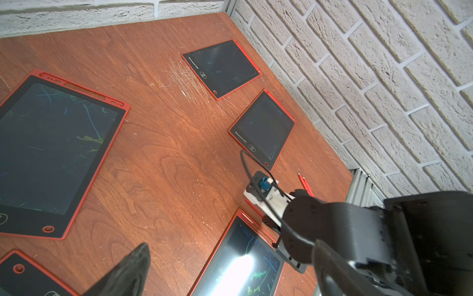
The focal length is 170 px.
move to the tablet near (61, 121) in tool frame: 10.7 inches to the left, 0.4 inches up and 7.6 inches forward
